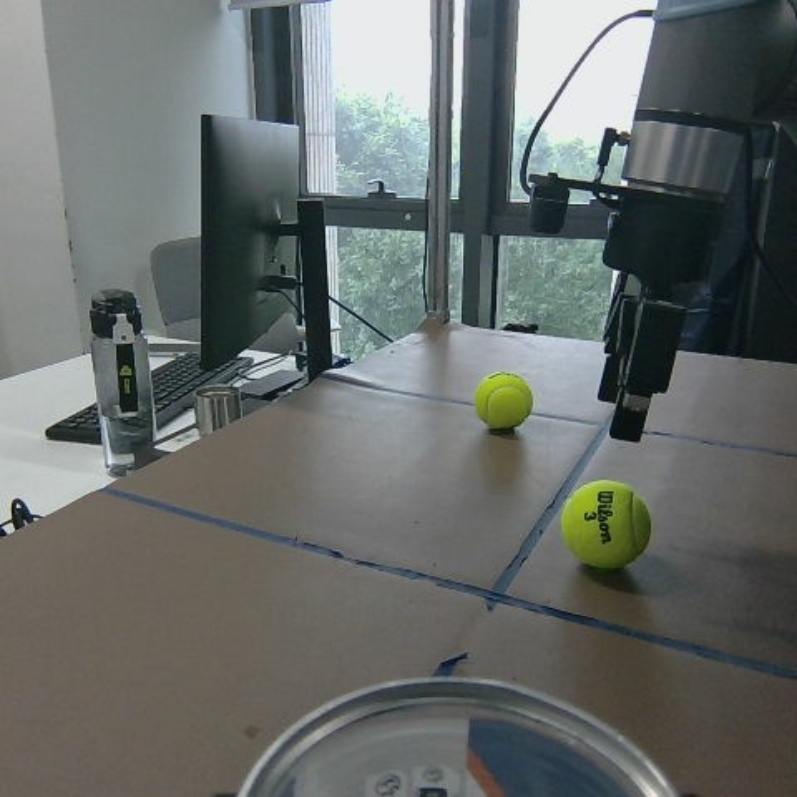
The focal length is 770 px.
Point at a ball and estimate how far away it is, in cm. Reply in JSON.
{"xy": [603, 515], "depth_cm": 58.4}
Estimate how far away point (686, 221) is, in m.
0.51
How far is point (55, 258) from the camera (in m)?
2.22
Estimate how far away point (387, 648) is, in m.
0.51
